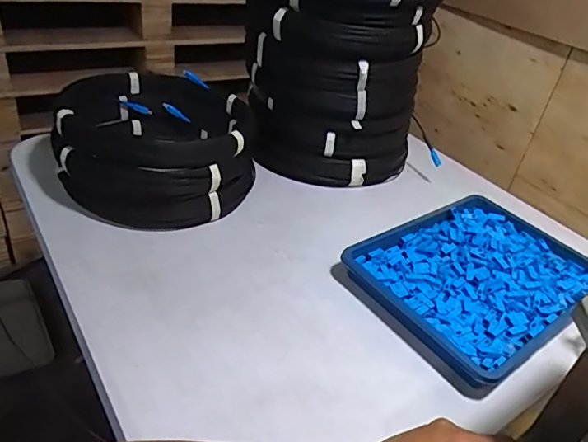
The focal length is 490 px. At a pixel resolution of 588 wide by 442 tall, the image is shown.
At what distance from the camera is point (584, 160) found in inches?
34.92

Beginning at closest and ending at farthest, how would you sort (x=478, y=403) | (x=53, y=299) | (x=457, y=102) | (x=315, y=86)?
(x=478, y=403), (x=315, y=86), (x=457, y=102), (x=53, y=299)

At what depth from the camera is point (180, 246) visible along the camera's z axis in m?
0.651

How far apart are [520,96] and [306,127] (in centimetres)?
46.0

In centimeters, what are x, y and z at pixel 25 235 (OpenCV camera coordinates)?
(-83.1, 4.5, 150.8)

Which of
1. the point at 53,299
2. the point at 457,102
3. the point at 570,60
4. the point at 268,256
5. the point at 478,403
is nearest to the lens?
the point at 478,403

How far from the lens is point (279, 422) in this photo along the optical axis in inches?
18.56

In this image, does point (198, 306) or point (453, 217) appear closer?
point (198, 306)

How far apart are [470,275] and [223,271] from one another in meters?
0.332

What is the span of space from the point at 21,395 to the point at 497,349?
1.216 m

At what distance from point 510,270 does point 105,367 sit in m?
0.521

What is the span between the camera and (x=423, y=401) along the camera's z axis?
516 millimetres

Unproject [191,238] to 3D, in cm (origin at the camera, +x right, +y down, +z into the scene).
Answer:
(-14.1, 2.4, 67.1)

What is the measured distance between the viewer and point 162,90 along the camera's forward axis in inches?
31.21

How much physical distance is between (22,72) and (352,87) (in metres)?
0.989

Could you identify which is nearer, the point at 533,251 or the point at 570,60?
the point at 533,251

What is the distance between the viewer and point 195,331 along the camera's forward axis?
0.530 meters

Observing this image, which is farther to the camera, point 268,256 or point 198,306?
point 268,256

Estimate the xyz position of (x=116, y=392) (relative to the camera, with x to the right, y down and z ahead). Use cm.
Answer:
(-16.9, 16.4, 46.5)

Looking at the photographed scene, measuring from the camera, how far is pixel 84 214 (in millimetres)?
670

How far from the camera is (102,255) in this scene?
24.40 inches

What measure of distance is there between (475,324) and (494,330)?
0.072 ft

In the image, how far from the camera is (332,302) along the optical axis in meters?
0.610
